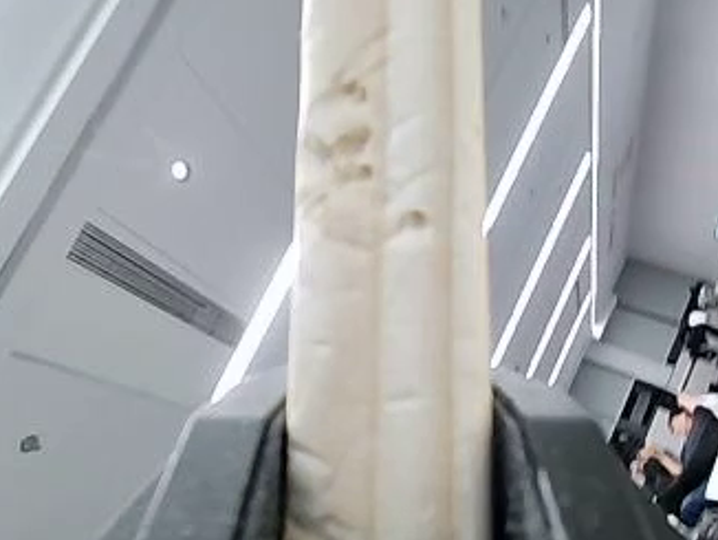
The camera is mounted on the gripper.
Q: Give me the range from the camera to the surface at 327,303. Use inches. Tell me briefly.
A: The camera is separated from the surface at 327,303 by 3.1 inches.
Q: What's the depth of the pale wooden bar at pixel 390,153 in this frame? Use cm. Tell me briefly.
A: The pale wooden bar at pixel 390,153 has a depth from the camera of 8.6 centimetres.
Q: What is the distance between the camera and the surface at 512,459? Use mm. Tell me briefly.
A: The distance between the lens and the surface at 512,459 is 70 millimetres.
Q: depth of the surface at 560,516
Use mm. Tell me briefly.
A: From where the picture was taken, the surface at 560,516 is about 58 millimetres away.
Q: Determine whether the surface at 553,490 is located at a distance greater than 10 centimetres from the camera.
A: nope
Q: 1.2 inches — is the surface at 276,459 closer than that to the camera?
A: nope
